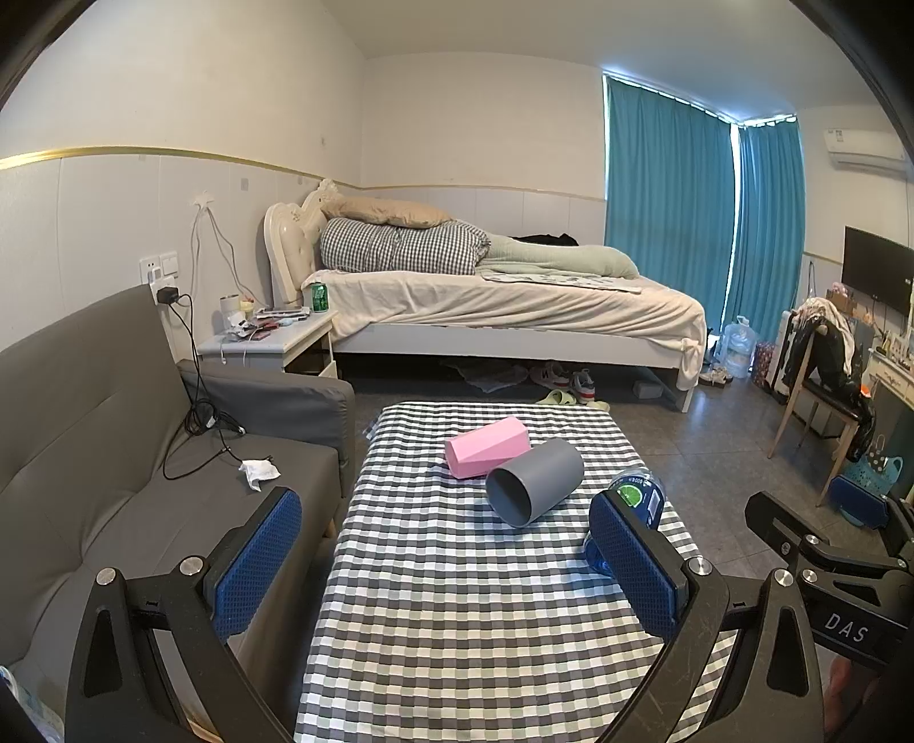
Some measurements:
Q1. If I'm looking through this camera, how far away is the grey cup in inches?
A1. 13.2in

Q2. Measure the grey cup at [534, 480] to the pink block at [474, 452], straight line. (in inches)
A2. 3.7in

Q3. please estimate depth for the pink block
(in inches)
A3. 16.1in

